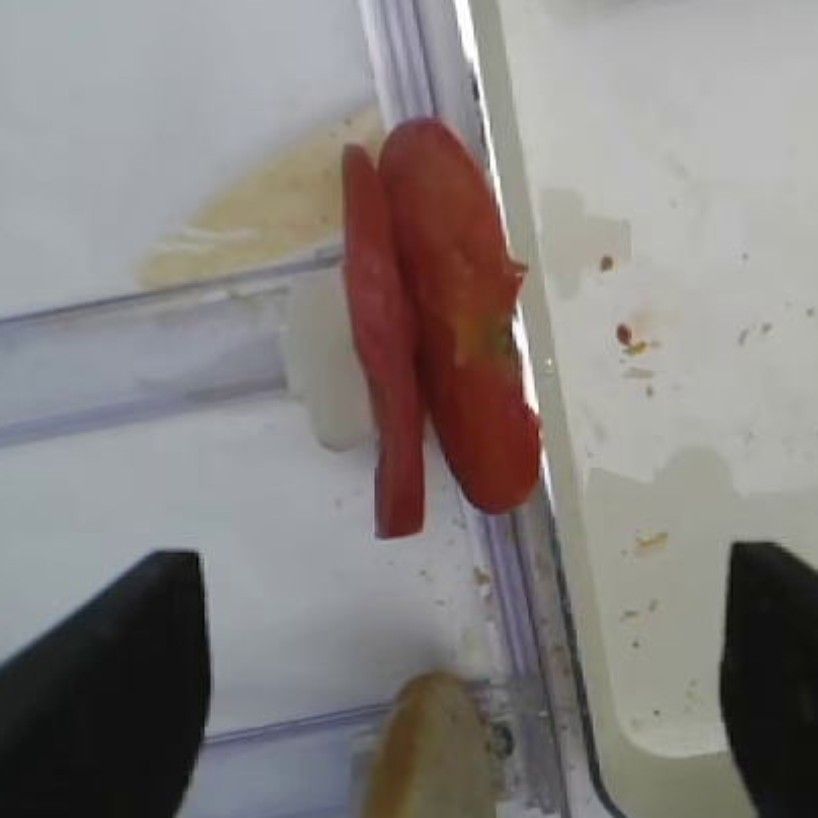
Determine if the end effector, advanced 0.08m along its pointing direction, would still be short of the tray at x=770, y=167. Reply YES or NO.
YES

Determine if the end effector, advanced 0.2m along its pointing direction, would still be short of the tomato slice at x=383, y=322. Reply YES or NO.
NO

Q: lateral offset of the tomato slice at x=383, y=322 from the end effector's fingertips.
left: 0.017m

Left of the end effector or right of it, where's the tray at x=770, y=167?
right

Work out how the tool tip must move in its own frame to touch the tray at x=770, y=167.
right: 0.079m, up: 0.030m, forward: 0.152m

